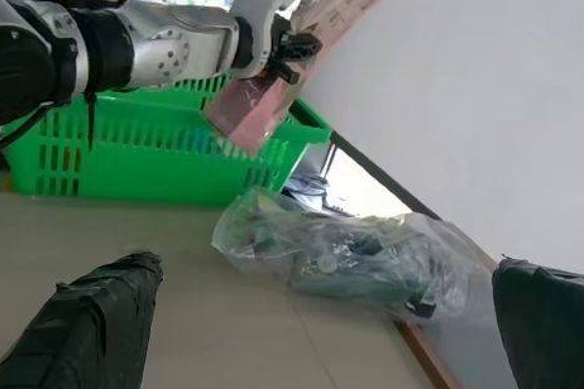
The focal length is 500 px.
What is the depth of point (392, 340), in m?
0.49
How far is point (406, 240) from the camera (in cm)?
47.1
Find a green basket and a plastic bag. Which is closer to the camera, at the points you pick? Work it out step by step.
Green basket: pixel (157, 150), depth: about 52.8 cm
Plastic bag: pixel (403, 264), depth: about 45.4 cm
Depths: 45.4 < 52.8
Closer: plastic bag
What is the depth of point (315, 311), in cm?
49.3
